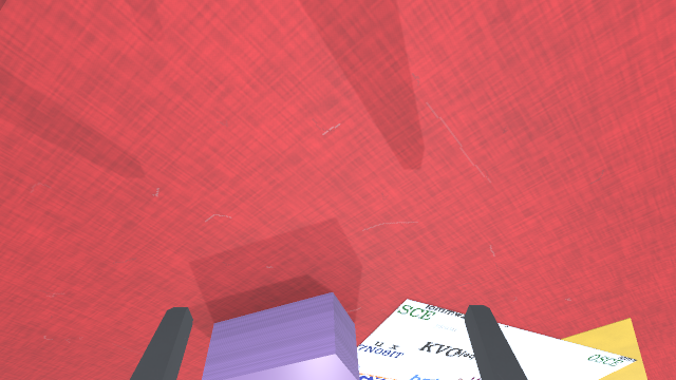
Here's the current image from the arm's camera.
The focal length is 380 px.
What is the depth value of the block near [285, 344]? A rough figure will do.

20 cm

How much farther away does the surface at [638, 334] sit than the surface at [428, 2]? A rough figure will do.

15 cm

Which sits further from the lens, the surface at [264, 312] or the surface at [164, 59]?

The surface at [264, 312]

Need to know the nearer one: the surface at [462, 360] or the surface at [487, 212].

The surface at [487, 212]

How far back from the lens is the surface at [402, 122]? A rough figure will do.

15 cm

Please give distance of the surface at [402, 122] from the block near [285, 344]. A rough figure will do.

13 cm

